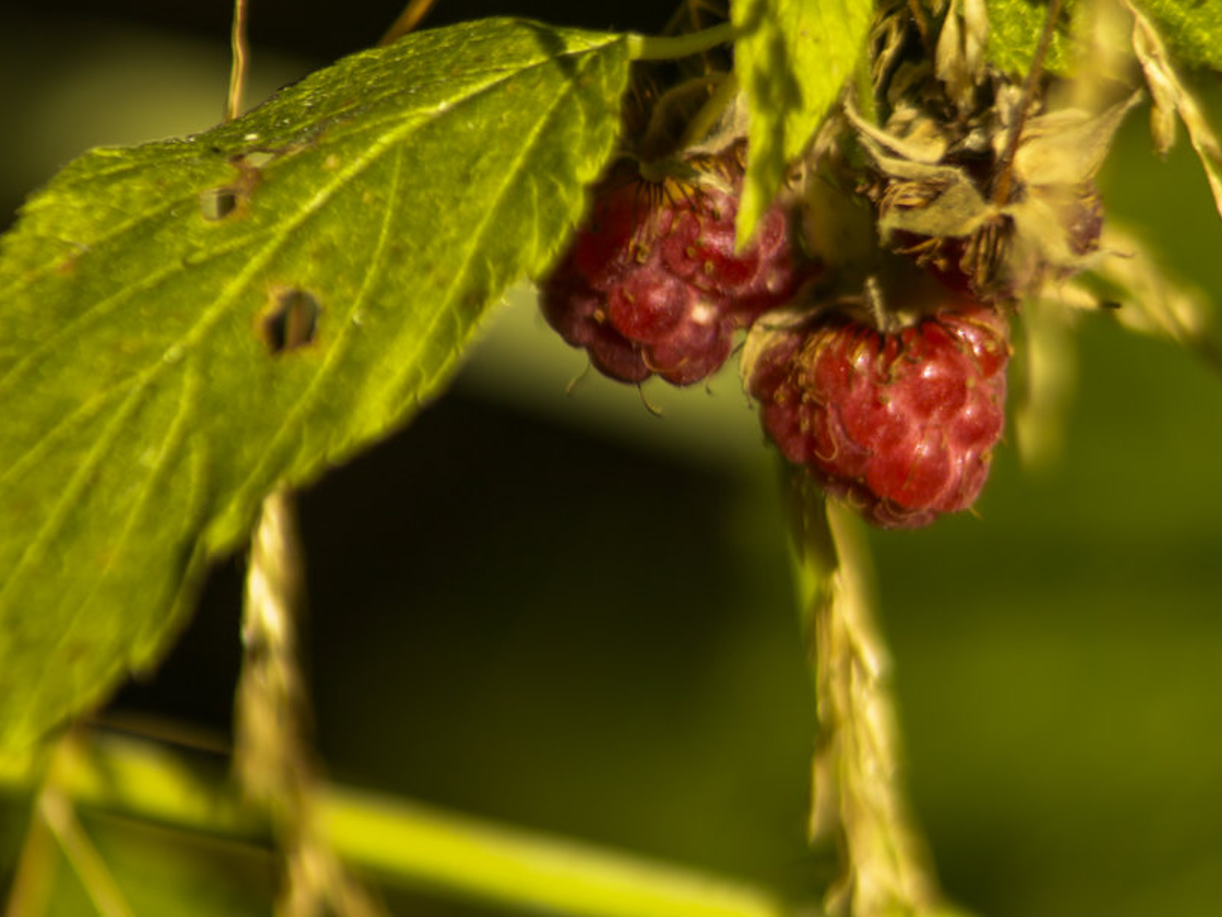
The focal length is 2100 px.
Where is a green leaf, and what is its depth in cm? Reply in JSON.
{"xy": [798, 12], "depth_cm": 11.3}
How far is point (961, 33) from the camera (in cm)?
12.5
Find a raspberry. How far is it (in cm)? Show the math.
Pixel: (666, 274)
Opposite edges: (553, 326), (786, 221)
Apparent size = √((786 − 553)² + (326 − 221)²) = 256 px
True size ≈ 1.5 cm
Depth = focal length × true size ÷ apparent size = 2100 × 1.5 ÷ 256 = 12.3 cm
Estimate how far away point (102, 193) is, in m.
0.12
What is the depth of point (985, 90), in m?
0.13
